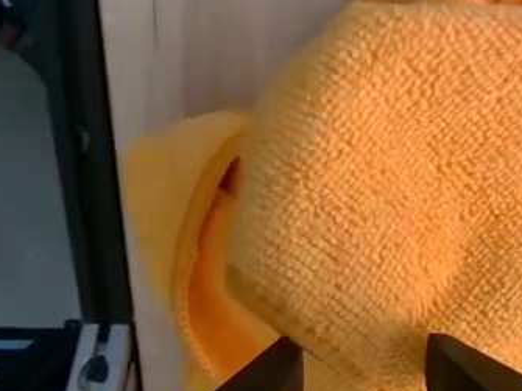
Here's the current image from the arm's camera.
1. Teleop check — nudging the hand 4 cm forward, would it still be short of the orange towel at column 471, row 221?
No
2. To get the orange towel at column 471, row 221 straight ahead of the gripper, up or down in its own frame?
Up
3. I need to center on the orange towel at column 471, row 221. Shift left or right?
Right
